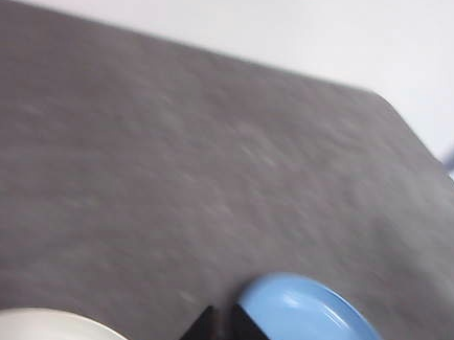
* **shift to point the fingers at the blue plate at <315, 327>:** right: 97 mm, down: 233 mm
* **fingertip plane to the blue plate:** 330 mm
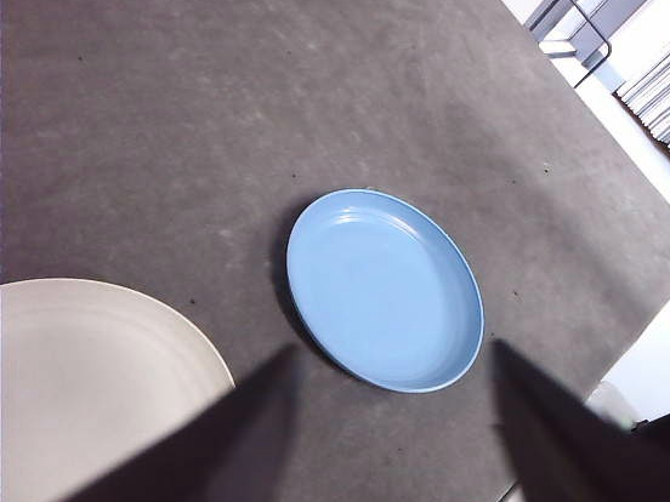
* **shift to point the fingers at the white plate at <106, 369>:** left: 183 mm, down: 135 mm
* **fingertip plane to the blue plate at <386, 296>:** 339 mm
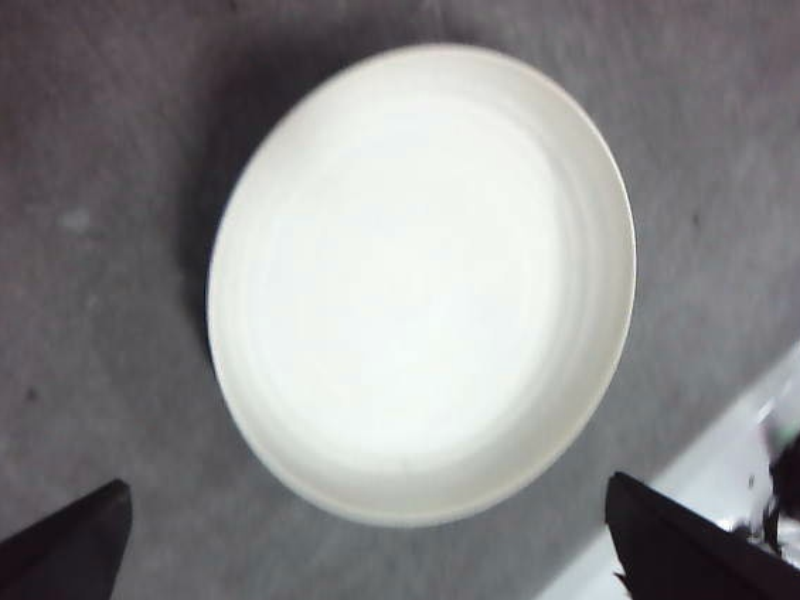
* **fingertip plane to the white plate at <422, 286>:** 179 mm
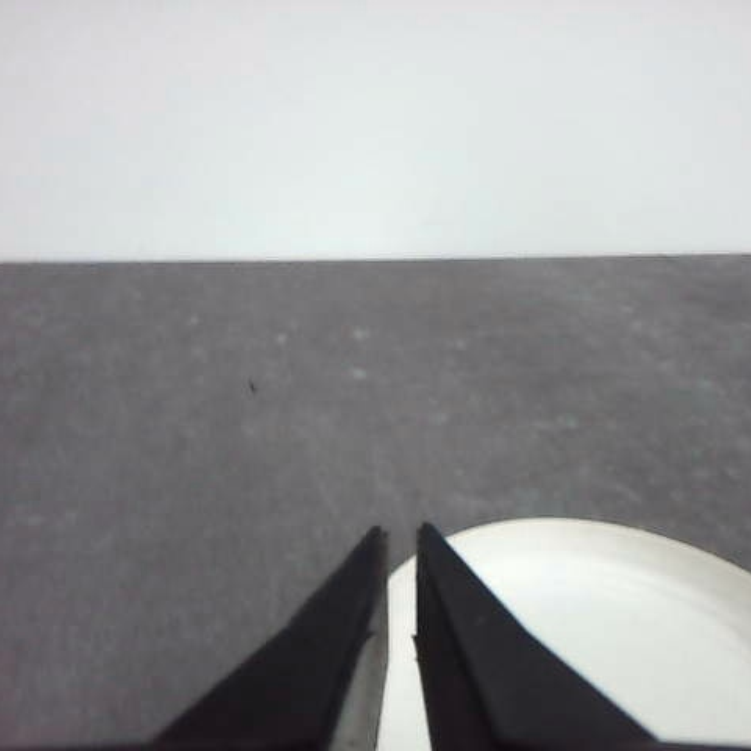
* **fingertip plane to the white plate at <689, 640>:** 137 mm
